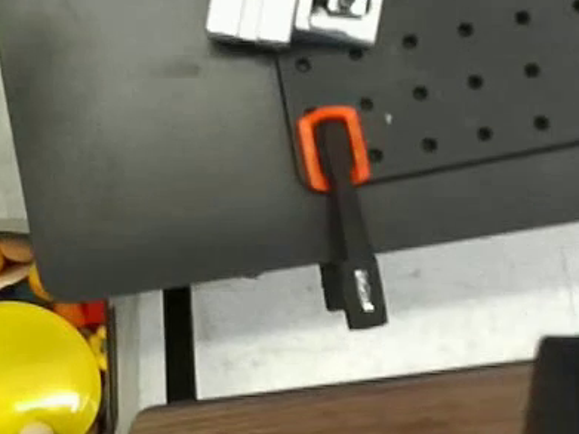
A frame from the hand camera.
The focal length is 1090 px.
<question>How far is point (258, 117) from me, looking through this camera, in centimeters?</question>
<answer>57.1 centimeters</answer>
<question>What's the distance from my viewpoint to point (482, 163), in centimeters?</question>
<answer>56.4 centimeters</answer>
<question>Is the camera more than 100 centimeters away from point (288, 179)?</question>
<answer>No</answer>
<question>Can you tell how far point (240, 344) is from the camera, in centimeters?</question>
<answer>129.9 centimeters</answer>
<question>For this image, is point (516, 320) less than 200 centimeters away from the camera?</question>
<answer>Yes</answer>
